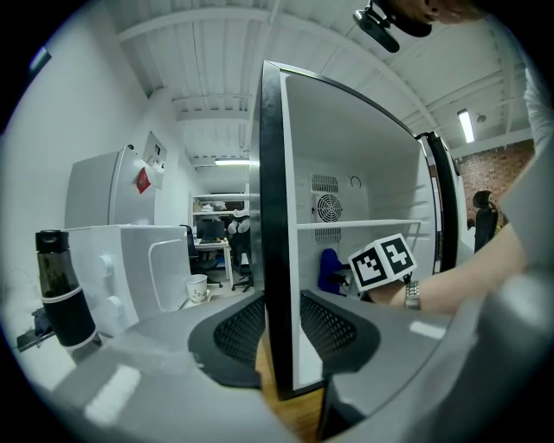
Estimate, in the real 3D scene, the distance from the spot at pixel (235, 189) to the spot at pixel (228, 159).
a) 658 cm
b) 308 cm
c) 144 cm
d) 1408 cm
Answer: c)
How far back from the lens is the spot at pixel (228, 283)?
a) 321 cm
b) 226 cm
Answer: b)
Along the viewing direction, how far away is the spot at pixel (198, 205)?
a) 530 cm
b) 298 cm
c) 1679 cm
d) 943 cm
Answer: b)
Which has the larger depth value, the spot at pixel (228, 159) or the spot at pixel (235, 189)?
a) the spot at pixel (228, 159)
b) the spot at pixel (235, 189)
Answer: b)
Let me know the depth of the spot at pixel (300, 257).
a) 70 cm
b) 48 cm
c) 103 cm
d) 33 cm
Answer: d)
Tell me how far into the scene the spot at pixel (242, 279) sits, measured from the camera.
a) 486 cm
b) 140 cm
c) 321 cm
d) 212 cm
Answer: d)
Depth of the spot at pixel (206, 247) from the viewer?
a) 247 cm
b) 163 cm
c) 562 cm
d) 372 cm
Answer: a)
